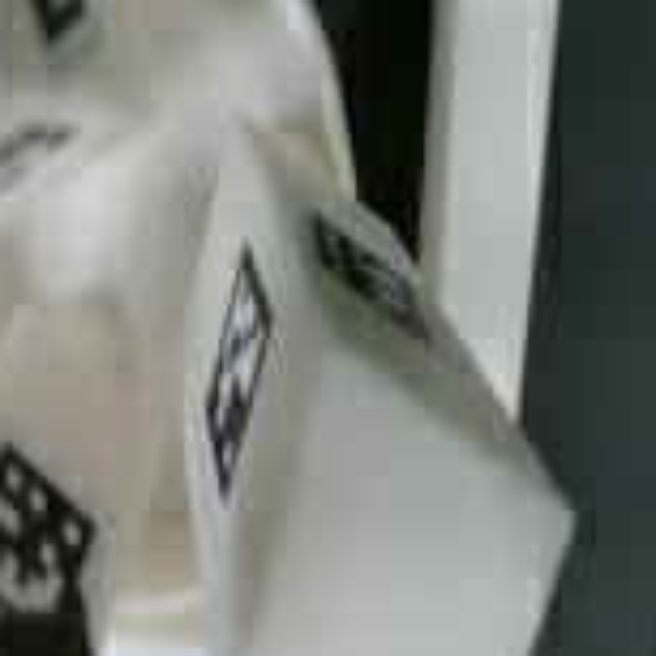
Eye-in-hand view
[INFO] direct distance pixel column 422, row 430–the tagged leg at column 349, row 469: 1 cm.
[INFO] direct distance the white rail at column 508, row 83–pixel column 435, row 49: 2 cm.
[INFO] direct distance the seat disc at column 207, row 19–pixel column 585, row 122: 10 cm.
[INFO] direct distance pixel column 75, row 405–pixel column 216, row 640: 6 cm.
[INFO] direct distance pixel column 589, row 328–pixel column 280, row 27: 10 cm.
[INFO] pixel column 422, row 430 distance from lens: 9 cm.
